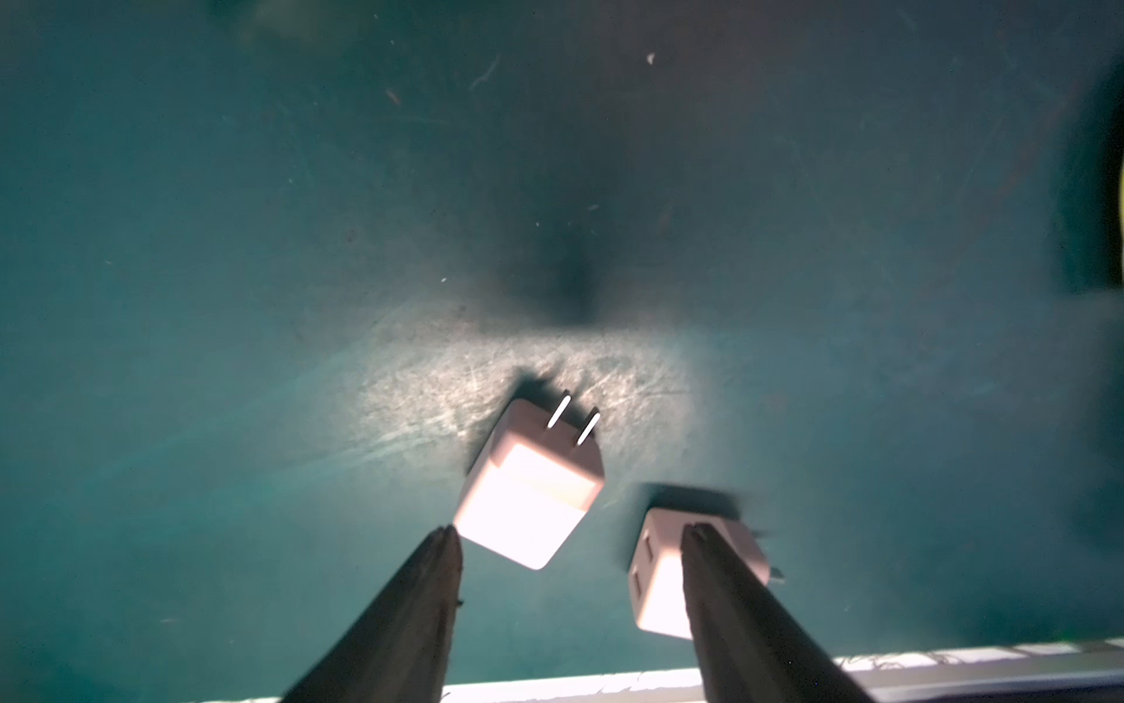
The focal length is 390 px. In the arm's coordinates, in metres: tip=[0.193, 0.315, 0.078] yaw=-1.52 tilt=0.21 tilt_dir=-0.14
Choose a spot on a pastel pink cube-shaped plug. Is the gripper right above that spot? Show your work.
Pastel pink cube-shaped plug: at (536, 477)
Going straight down, the gripper lands at: (555, 472)
Gap right in the image ≈ -0.007 m
Gap up in the image ≈ -0.002 m
Image right, in the arm's axes = (cos(yaw), sin(yaw)) = (cos(-1.52), sin(-1.52)) = (0.051, -0.999)
Image up, in the arm's axes = (-sin(yaw), cos(yaw)) = (0.999, 0.051)
Move = gap right × image right + gap up × image up = -0.007 × (0.051, -0.999) + (-0.002) × (0.999, 0.051) = (-0.002, 0.007) m
New position = tip + move = (0.193, 0.315) + (-0.002, 0.007) = (0.191, 0.322) m
Length of the move = √((-0.002)² + 0.007²) = 0.007 m
Lined up (within 0.02 m)? 0.007 < 0.02, so yes
